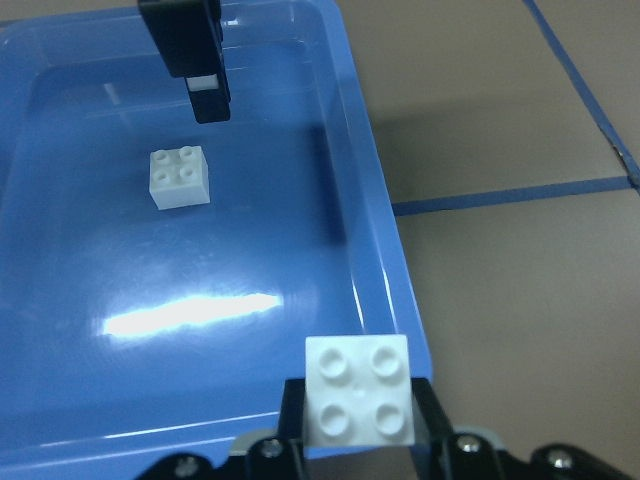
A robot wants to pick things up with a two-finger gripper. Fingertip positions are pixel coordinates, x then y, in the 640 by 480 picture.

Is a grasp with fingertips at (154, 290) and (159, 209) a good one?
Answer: No

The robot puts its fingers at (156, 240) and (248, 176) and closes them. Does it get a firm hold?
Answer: No

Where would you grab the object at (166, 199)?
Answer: [[140, 190], [225, 177]]

